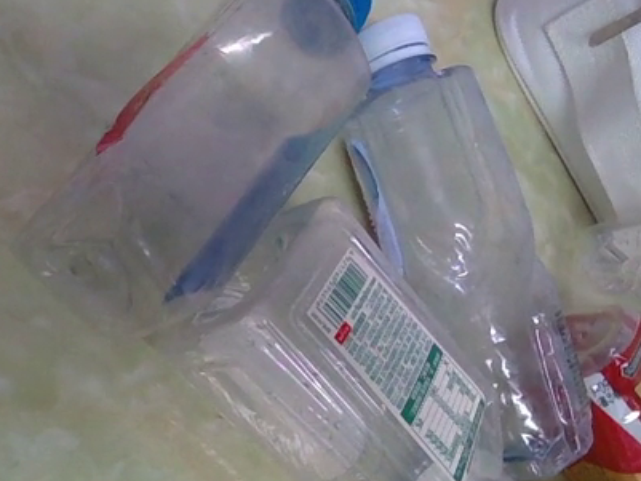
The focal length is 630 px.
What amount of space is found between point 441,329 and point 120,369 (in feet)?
0.319

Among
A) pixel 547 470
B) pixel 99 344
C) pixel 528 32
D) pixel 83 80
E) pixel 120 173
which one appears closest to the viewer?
pixel 120 173

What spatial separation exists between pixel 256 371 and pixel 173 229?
0.132 ft

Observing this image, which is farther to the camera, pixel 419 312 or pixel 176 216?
pixel 419 312

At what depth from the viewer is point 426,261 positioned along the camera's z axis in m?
0.238

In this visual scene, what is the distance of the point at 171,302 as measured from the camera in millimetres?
147

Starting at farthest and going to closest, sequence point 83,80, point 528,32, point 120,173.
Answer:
1. point 528,32
2. point 83,80
3. point 120,173

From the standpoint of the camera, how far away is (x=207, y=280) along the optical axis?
150 mm

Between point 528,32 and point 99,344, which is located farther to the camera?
point 528,32

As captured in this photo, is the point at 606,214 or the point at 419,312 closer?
the point at 419,312

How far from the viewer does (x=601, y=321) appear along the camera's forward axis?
11.18 inches

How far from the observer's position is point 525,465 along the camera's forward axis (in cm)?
23.1

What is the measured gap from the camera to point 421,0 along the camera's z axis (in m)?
0.341

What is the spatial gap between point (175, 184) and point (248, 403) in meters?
0.061

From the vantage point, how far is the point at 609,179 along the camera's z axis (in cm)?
35.5

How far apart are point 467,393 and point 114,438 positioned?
4.11 inches

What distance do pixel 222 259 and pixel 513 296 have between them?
124 millimetres

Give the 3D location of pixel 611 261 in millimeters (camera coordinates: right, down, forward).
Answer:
(148, 11, 334)

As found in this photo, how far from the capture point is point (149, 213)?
0.143 meters

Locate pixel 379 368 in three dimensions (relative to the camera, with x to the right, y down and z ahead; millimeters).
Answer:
(15, 34, 166)

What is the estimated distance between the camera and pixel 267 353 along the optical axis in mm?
150

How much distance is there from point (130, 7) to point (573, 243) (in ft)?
0.893

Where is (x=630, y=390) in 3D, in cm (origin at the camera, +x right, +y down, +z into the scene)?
(12.4, 6.1, 25.9)
